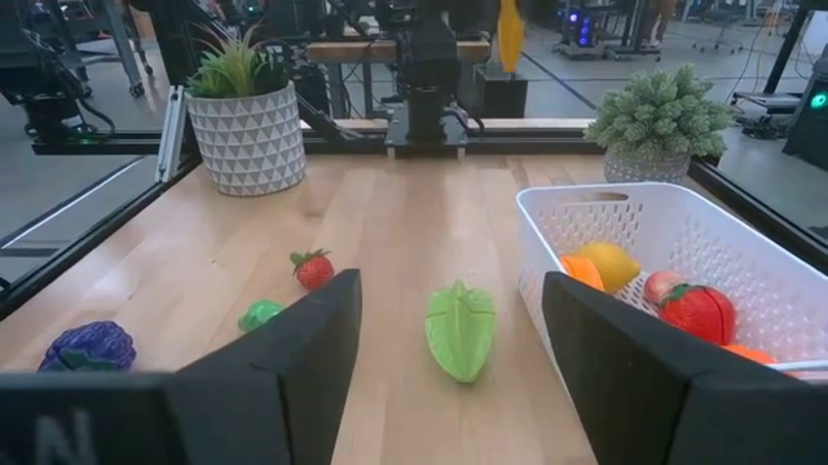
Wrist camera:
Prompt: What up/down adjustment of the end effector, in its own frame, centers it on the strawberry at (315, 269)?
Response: In the gripper frame, the vertical correction needed to align with the strawberry at (315, 269) is 10.4 cm down.

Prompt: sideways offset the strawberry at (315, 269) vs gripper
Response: The side offset from the fingertips to the strawberry at (315, 269) works out to 9.5 cm left.

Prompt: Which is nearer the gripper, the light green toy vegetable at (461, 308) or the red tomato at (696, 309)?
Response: Measured against the red tomato at (696, 309) and the light green toy vegetable at (461, 308), the gripper tips sit closer to the light green toy vegetable.

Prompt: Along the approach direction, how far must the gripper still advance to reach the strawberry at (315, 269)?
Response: Measured along the approach axis, the fingertips are short of the strawberry at (315, 269) by 23.1 cm.

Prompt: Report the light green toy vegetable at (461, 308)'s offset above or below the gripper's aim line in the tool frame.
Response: The gripper's vertical error to the light green toy vegetable at (461, 308), expressed in its own frame, is 10.1 cm down.

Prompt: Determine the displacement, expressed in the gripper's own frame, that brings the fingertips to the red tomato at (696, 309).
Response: Using the gripper's own axes, the move from the fingertips to the red tomato at (696, 309) is 18.8 cm right, 9.9 cm down and 15.7 cm forward.

